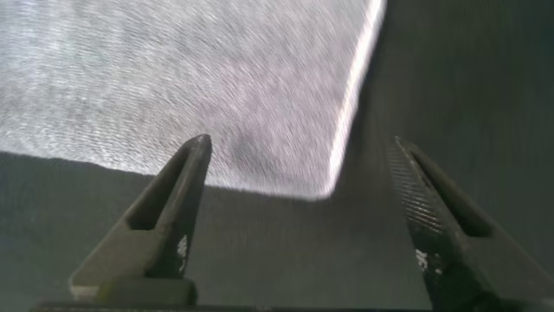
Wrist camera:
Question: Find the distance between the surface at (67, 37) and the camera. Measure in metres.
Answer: 0.156 metres

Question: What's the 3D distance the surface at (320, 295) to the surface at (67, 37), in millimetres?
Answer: 239 millimetres

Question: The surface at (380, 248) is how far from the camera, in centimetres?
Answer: 19.8 centimetres

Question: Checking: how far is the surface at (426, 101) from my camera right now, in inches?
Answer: 6.3 inches

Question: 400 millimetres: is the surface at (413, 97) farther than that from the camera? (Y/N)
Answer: N

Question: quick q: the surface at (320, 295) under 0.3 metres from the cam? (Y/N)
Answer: Y

